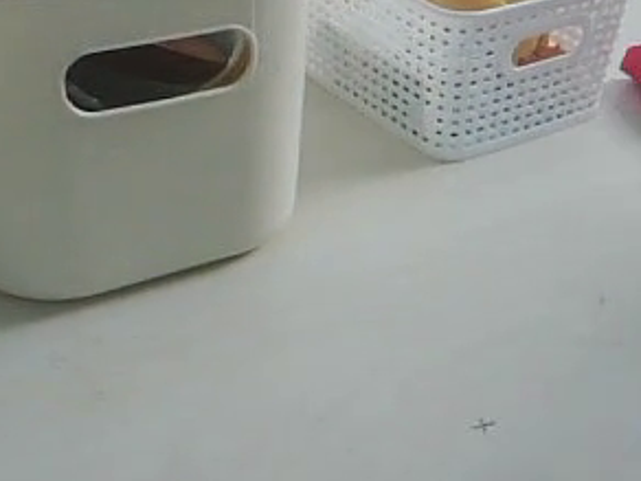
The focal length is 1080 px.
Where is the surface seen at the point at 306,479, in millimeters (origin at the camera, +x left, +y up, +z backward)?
(5, -89, -398)

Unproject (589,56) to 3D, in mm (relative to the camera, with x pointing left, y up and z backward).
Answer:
(-156, 107, -624)

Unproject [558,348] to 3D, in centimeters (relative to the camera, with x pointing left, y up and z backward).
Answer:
(-10.4, -4.7, -46.6)

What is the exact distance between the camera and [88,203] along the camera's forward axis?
456 millimetres

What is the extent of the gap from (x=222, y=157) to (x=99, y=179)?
55 millimetres

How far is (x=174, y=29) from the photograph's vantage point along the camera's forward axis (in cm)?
43.1

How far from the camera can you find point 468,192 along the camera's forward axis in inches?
22.69

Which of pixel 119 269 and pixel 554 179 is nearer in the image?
pixel 119 269

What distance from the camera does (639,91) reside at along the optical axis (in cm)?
68.3

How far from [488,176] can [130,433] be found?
263 mm

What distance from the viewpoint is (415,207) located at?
562 millimetres

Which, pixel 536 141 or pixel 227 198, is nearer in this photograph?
pixel 227 198

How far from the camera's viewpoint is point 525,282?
20.00 inches

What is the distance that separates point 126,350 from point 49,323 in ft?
0.124

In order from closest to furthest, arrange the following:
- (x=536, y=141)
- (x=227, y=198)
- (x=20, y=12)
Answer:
(x=20, y=12)
(x=227, y=198)
(x=536, y=141)

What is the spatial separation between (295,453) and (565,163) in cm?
27.7

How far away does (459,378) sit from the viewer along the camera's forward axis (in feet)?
1.468

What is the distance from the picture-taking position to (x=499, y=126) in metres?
0.612

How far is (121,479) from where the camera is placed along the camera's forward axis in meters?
0.398

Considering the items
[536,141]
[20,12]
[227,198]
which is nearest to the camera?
[20,12]

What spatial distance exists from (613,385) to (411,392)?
0.087m

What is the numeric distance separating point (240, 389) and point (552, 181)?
23.9cm
